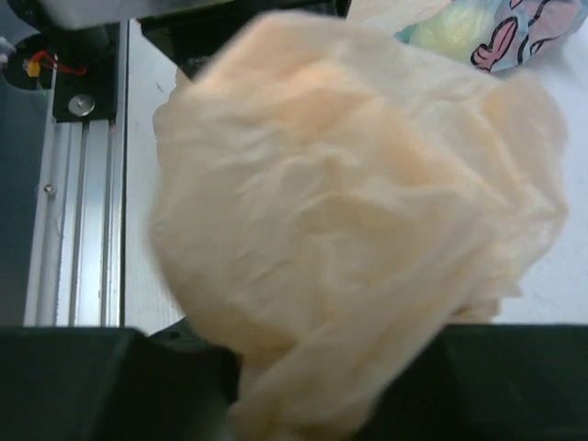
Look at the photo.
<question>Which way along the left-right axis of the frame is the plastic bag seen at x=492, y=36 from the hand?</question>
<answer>right</answer>
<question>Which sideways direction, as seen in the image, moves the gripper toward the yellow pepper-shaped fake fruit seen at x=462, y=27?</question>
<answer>right</answer>
